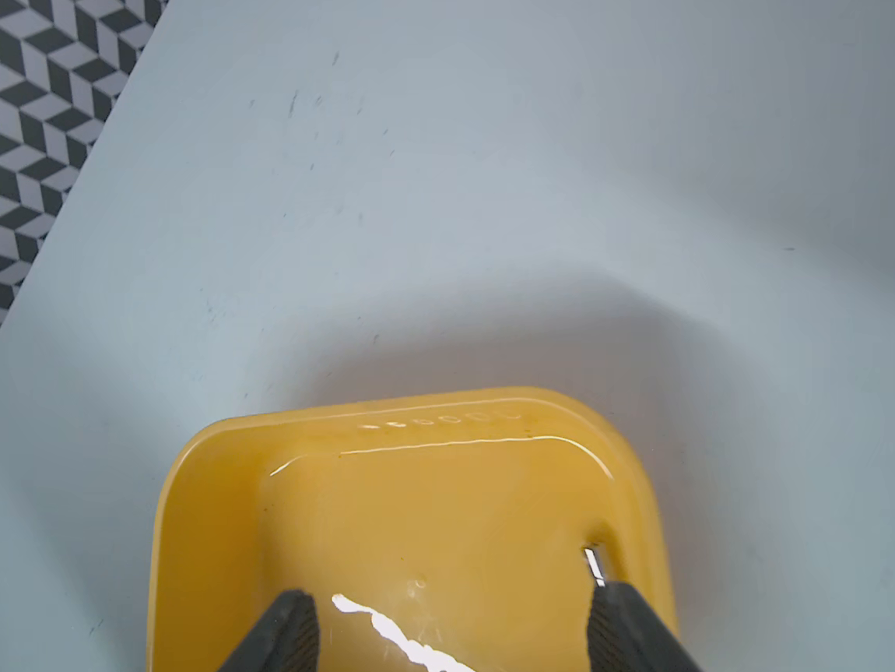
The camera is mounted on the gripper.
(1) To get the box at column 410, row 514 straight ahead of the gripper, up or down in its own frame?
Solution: Down.
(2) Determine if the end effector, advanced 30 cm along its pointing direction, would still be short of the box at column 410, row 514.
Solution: No.
